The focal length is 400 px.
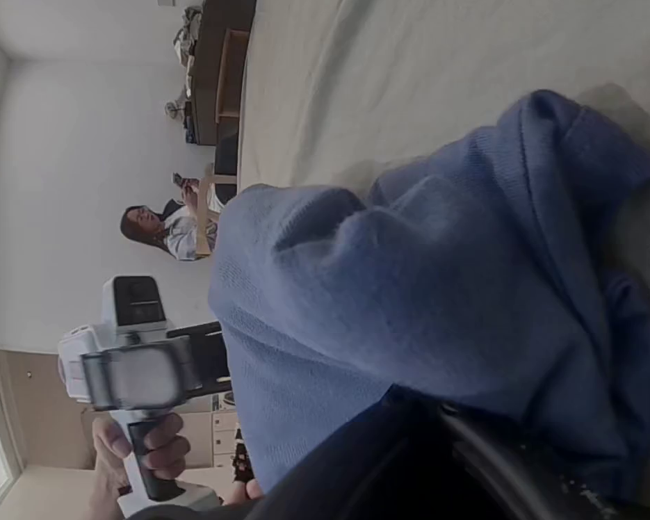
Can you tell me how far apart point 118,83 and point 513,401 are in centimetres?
299.3

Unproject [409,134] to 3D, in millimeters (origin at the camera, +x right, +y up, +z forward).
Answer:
(28, 43, 129)

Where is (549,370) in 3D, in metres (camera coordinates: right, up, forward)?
(0.040, -0.022, 0.063)

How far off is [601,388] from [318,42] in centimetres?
27.5

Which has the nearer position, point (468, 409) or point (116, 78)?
point (468, 409)

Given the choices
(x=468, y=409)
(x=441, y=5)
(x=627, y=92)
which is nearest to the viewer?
(x=627, y=92)

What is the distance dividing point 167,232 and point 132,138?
2.467 ft

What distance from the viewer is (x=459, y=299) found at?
2.65 inches

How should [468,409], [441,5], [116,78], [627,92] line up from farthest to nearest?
[116,78] > [441,5] > [468,409] > [627,92]

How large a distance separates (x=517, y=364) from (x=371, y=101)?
0.424 ft

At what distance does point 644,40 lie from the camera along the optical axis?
43 millimetres

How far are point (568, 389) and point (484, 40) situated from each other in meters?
0.086

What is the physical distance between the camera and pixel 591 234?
6.4 cm

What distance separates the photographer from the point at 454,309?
67 millimetres

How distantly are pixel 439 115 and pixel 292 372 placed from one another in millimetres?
90

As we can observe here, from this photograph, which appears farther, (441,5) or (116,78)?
(116,78)

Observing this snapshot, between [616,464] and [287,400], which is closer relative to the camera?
[616,464]

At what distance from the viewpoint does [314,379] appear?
0.371 feet

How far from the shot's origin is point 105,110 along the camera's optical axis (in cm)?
236.1

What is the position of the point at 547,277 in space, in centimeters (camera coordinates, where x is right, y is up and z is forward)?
(4.1, -0.4, 6.6)

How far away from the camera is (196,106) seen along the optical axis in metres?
1.860

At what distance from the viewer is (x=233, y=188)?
6.622ft

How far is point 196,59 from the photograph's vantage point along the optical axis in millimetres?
1623
